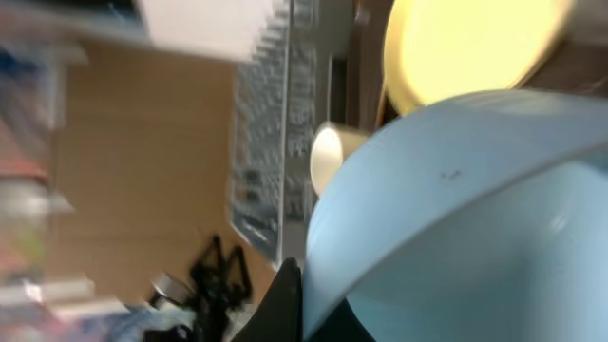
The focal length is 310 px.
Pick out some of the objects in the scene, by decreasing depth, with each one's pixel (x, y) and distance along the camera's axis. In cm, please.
metal dish rack: [284, 222]; 42.4 cm
beige cup: [332, 143]; 33.4 cm
yellow plate: [435, 50]; 29.5 cm

